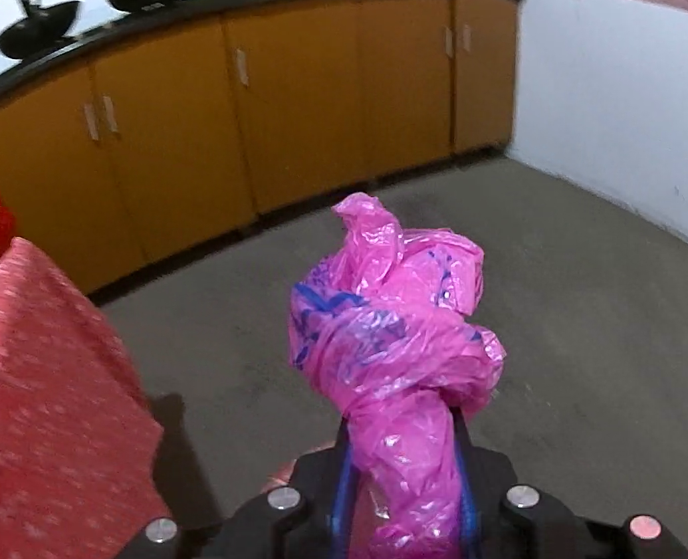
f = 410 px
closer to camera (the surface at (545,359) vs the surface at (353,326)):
the surface at (353,326)
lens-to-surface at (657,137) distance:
1016 mm
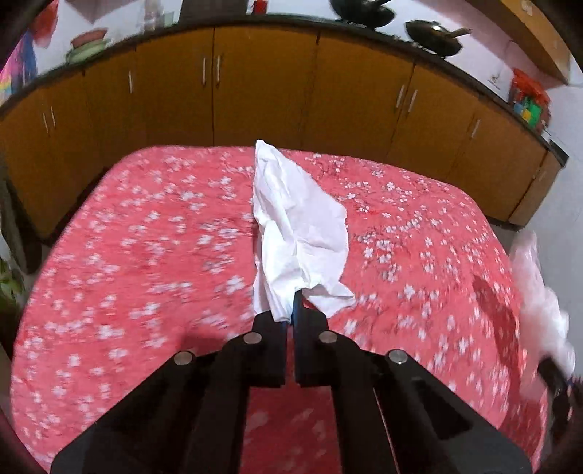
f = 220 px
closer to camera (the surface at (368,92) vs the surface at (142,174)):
the surface at (142,174)
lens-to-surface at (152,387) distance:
46 mm
